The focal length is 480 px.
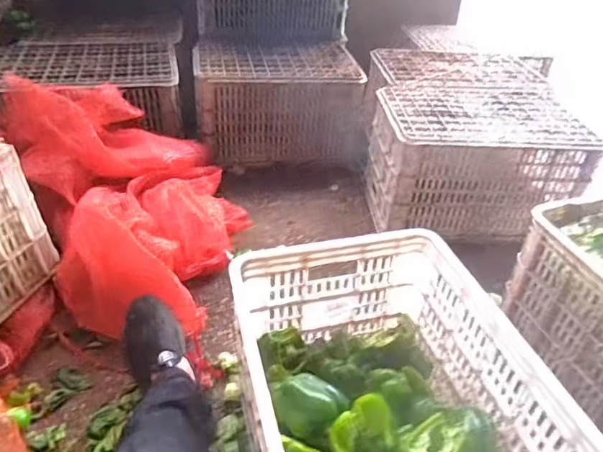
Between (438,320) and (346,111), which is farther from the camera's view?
(346,111)

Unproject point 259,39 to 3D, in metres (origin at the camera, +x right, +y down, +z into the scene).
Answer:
(-0.143, -0.638, 1.651)

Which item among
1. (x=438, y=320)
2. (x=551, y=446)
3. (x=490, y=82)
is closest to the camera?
(x=551, y=446)

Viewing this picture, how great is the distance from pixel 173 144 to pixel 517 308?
91.8 centimetres

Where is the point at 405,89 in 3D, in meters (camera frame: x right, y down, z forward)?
(0.282, -0.371, 1.315)

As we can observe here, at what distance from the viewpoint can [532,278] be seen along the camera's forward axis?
893mm

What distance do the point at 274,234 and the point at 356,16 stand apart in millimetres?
1186

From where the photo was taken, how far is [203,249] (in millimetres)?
1046

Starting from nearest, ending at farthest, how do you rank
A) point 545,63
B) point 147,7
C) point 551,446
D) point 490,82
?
point 551,446, point 490,82, point 545,63, point 147,7

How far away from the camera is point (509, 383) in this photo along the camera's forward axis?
653 mm

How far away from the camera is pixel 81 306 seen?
0.956 meters

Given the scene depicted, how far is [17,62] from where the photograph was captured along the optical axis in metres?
1.461

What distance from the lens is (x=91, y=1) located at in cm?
192.7

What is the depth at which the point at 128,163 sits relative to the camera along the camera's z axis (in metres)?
1.164

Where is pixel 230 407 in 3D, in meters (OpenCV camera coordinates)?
(-0.123, 0.316, 0.844)

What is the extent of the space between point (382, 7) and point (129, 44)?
0.990 meters

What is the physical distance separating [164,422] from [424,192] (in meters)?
0.788

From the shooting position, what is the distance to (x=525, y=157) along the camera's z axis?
3.637 ft

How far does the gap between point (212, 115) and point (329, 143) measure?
1.197 ft

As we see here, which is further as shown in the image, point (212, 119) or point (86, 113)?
point (212, 119)

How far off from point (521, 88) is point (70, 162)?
119.6cm

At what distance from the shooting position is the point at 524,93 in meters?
1.303

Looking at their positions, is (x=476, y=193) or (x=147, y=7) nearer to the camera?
(x=476, y=193)
